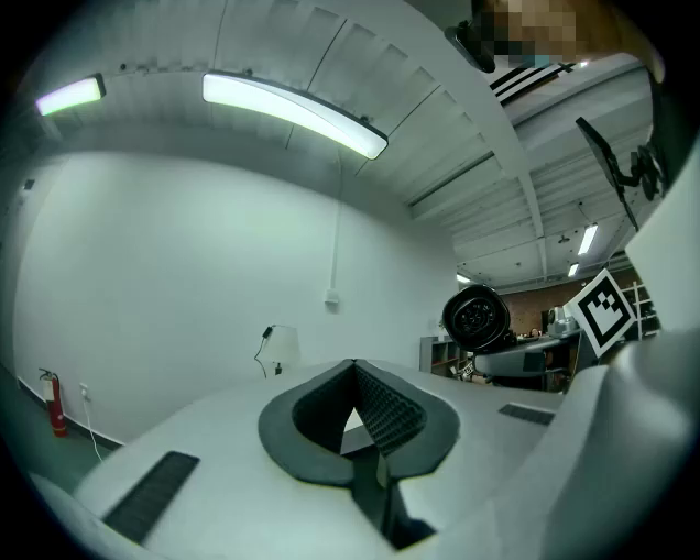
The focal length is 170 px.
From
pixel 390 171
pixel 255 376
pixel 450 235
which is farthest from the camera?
pixel 450 235

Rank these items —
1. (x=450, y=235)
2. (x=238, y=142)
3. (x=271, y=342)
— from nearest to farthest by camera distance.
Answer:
(x=271, y=342) → (x=238, y=142) → (x=450, y=235)

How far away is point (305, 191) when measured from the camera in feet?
4.008

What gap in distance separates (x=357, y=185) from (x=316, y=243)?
821 mm

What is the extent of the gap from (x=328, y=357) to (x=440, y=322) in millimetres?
1298

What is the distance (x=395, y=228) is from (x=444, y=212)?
0.935 metres

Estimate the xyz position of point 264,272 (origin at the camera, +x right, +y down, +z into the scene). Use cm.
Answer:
(-53.7, -4.8, 97.8)

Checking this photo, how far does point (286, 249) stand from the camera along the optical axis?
107.3 centimetres

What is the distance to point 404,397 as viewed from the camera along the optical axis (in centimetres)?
6.4

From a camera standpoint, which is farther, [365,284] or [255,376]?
[365,284]

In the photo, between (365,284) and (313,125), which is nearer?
(313,125)

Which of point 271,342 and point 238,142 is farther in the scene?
point 238,142

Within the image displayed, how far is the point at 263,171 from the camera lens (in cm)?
106.9

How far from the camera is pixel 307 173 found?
1263 millimetres

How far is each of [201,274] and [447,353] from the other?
7.409 feet

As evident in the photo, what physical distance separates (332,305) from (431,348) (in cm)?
105.8

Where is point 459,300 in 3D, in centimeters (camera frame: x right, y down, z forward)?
(12.1, 2.4, 16.3)

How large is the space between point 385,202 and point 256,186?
126.8 cm

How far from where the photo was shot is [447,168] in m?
1.288

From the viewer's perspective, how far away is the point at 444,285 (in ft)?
6.464

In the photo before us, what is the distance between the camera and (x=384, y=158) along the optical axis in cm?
130.6

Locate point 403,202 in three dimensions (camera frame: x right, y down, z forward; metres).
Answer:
(0.652, -0.946, 1.860)

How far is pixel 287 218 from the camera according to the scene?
1.115m
